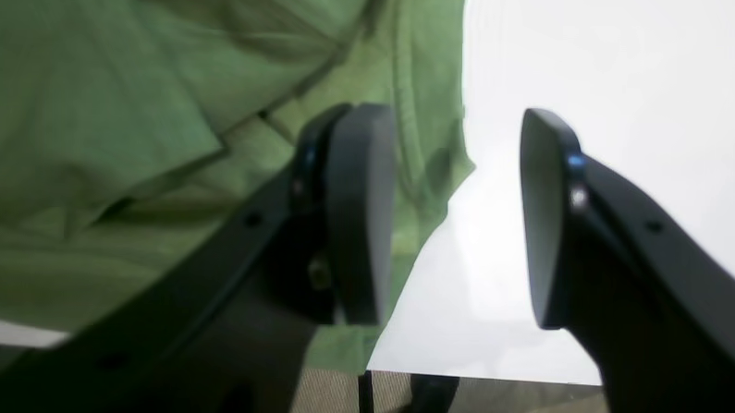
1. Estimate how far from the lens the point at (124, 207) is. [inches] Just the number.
7.9
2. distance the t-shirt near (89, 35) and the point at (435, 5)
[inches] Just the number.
4.5
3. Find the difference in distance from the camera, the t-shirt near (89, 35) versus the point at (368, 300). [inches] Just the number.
3.1
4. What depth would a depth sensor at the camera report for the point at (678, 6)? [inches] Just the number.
7.6
